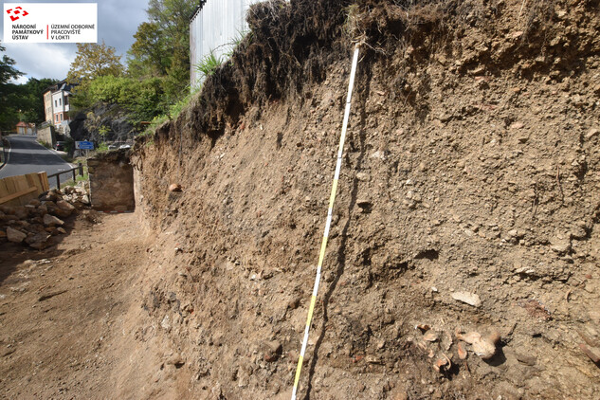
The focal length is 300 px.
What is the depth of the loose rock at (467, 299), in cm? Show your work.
Edges: (451, 294), (481, 302)
True size ≈ 23.3 cm
Apparent size = √((481 − 451)² + (302 − 294)²) = 31 px
Depth = focal length × true size / apparent size = 300 × 23.3 / 31 = 225.5 cm
